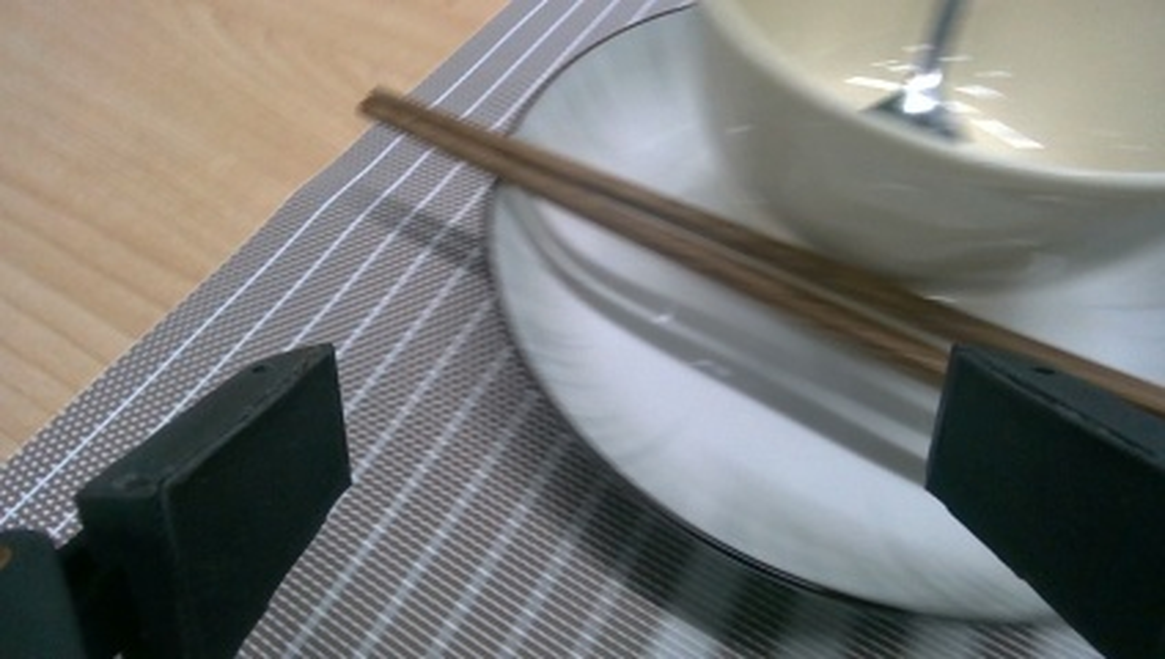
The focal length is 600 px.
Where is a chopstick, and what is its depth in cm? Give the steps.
Location: (842, 297)
Opposite edges: (747, 295), (771, 237)
Span in pixels = √((771 - 747)² + (295 - 237)²) = 63 px
Real span ≈ 1.4 cm
Distance from the camera = focal length × real span / span in pixels = 600 × 1.4 / 63 = 13.3 cm
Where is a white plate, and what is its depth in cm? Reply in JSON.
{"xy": [765, 432], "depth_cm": 13.4}
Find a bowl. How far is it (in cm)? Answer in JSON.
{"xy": [1026, 201], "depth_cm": 9.0}
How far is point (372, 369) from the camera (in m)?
0.153
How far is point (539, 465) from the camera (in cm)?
13.9
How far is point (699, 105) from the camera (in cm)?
18.4
